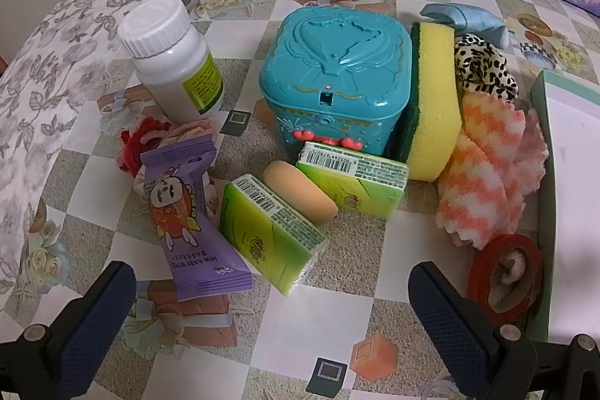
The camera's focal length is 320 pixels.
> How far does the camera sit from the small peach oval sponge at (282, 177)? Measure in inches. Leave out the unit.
7.1
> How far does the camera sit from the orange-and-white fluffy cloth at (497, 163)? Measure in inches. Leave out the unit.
5.9
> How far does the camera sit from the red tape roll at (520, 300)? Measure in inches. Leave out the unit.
5.7
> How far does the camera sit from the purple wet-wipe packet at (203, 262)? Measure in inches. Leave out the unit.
6.9
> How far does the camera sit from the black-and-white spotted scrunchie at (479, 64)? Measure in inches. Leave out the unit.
7.3
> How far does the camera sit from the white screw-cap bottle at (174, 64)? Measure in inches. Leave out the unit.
8.0
